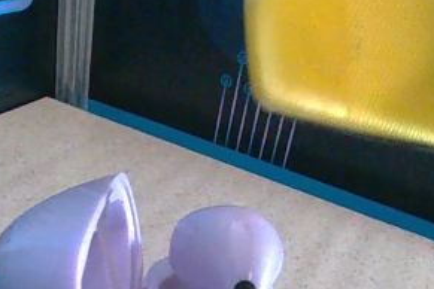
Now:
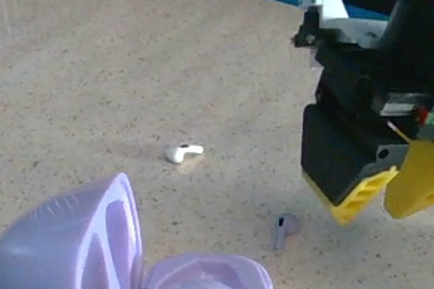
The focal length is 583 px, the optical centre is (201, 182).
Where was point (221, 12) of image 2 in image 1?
[176, 171]
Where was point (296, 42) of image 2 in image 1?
hidden
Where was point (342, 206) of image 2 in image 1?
out of view
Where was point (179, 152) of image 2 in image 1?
out of view
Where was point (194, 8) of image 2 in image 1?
[152, 165]
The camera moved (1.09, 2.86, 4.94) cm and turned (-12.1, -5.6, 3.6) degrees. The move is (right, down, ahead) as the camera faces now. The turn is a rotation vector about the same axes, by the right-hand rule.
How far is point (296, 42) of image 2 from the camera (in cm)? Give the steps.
Match in image 1: hidden, so can't triangulate
Depth ≈ 36.3 cm
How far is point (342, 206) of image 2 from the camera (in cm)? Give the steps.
Match in image 1: out of view, so can't triangulate
Depth ≈ 31.5 cm
